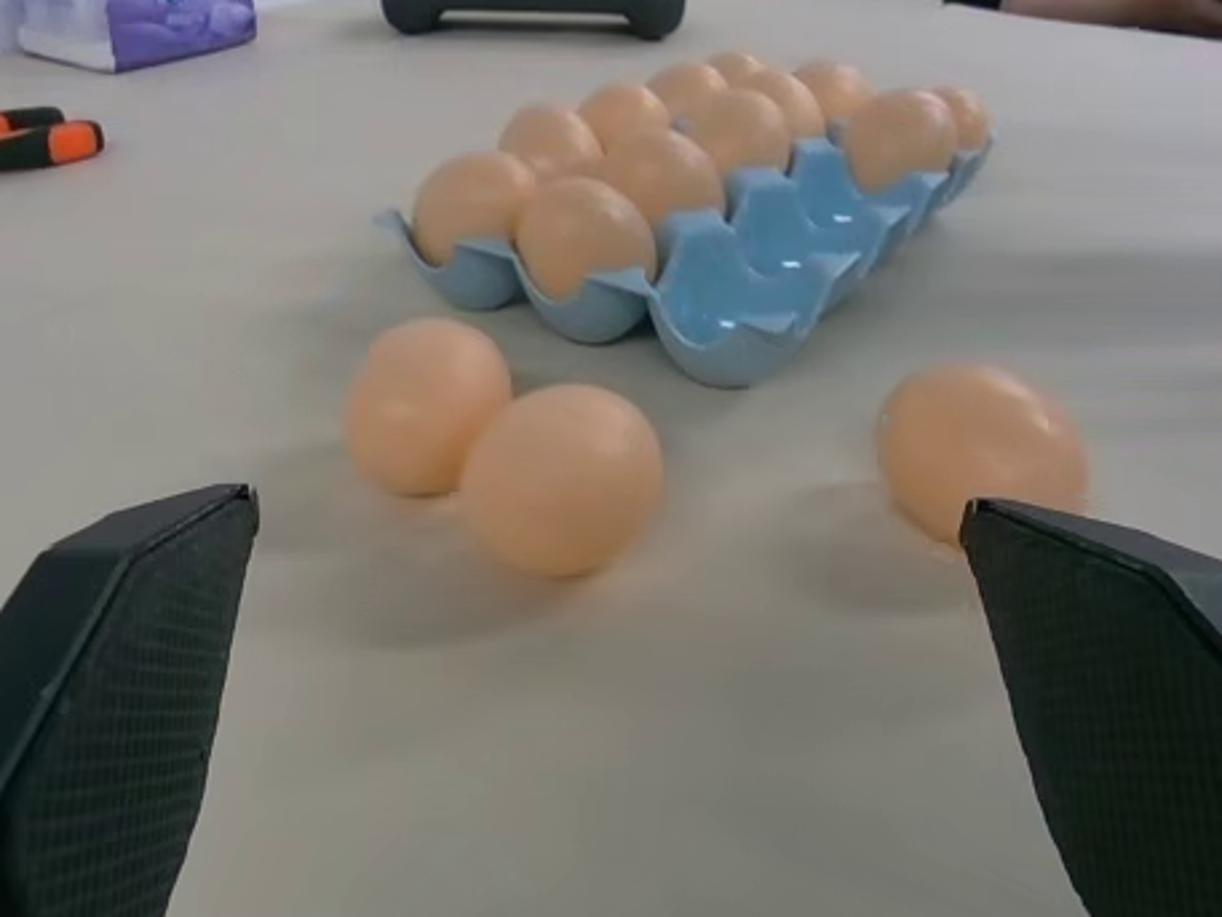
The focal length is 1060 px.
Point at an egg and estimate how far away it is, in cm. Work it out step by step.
Position in the image: (578, 231)
Edge pixels: (516, 251), (643, 218)
Size in pixels = √((643 - 516)² + (251 - 218)²) = 131 px
Real size ≈ 3.8 cm
Distance = focal length · real size / size in pixels = 1060 · 3.8 / 131 = 30.7 cm
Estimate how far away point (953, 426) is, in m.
0.227
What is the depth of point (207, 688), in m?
0.088
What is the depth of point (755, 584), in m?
0.224
